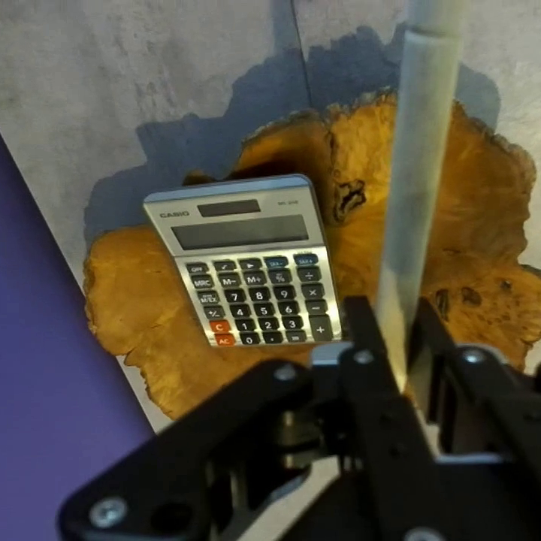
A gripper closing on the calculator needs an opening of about 0.10 m.
